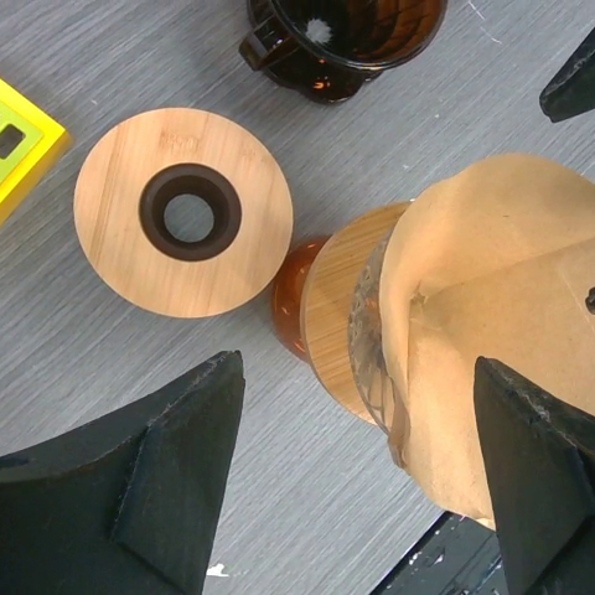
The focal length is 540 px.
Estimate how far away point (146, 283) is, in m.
0.29
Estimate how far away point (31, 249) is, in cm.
30.6
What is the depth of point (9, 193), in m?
0.28
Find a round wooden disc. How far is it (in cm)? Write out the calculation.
Location: (181, 285)
Opposite edges: (74, 212), (291, 212)
Size in pixels = 291 - 74 = 217 px
Actual size ≈ 11.8 cm
Depth = focal length × actual size / size in pixels = 540 × 11.8 / 217 = 29.4 cm
